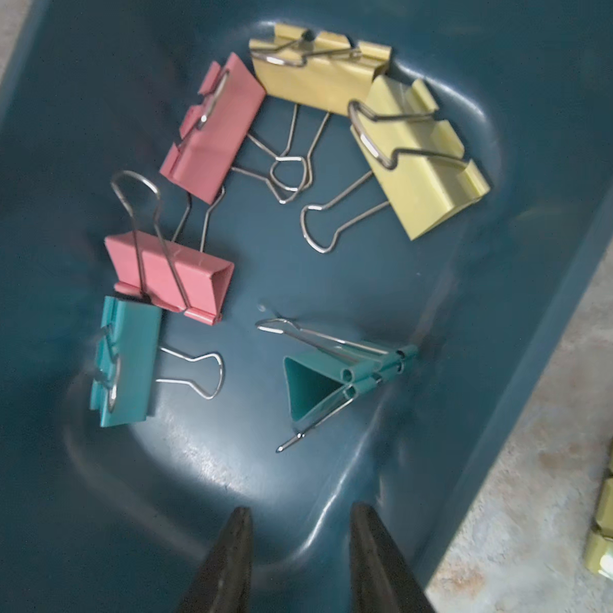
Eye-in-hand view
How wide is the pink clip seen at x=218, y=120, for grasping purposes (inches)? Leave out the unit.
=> 1.0
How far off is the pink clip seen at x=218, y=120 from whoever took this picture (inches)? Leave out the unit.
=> 5.5
